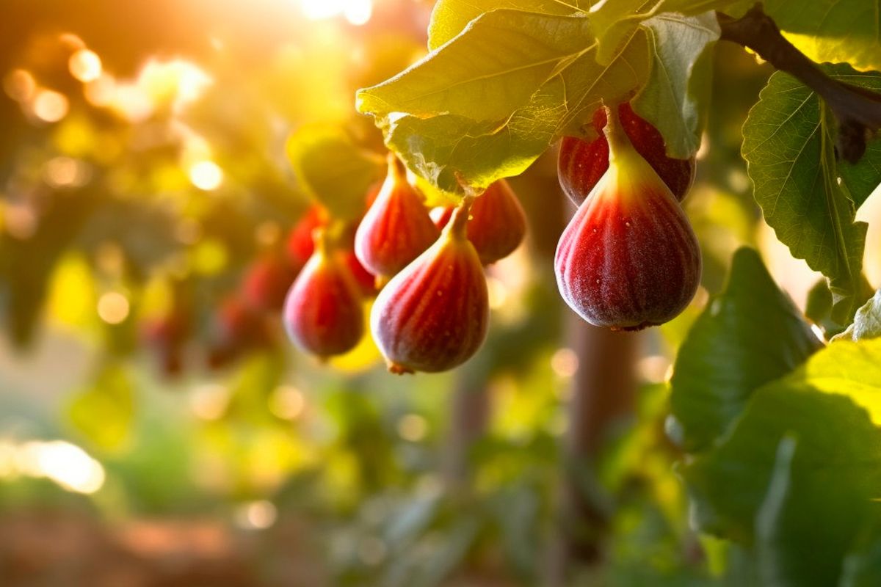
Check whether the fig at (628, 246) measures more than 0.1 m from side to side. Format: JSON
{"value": false}
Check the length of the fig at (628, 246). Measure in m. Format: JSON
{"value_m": 0.070}
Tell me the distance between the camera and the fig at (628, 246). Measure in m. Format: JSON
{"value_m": 0.483}
